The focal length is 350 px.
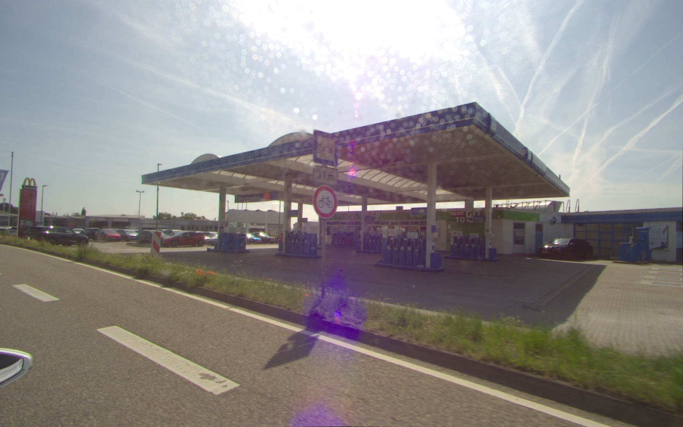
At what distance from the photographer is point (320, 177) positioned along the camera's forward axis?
21.8m

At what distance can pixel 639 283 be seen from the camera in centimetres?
1398

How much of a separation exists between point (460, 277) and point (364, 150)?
6.55 m

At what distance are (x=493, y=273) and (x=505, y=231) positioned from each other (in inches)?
577

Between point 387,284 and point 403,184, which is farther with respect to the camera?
point 403,184

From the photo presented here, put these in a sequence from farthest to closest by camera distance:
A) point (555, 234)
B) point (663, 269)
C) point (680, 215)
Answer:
point (555, 234), point (680, 215), point (663, 269)

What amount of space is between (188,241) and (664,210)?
4108cm

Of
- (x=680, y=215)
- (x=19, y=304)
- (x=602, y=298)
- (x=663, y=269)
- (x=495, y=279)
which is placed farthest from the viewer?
(x=680, y=215)

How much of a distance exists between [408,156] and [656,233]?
76.1ft

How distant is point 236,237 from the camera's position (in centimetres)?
2710

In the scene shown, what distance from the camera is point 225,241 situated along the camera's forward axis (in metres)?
27.9

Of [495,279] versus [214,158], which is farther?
[214,158]

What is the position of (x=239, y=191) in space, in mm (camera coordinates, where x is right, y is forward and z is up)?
(-9359, 31851, 2487)

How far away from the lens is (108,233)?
139 feet

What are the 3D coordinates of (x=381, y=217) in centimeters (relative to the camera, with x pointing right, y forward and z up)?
(424, 3709, 25)

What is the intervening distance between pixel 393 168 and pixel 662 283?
39.6ft

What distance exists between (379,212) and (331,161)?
30816mm

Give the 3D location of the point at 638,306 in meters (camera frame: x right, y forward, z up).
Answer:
(7.95, 9.38, -2.23)

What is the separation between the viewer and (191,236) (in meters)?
36.4

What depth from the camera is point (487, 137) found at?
40.6ft

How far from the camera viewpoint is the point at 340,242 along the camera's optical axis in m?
39.9

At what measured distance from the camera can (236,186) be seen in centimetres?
2773

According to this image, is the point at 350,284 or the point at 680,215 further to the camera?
the point at 680,215
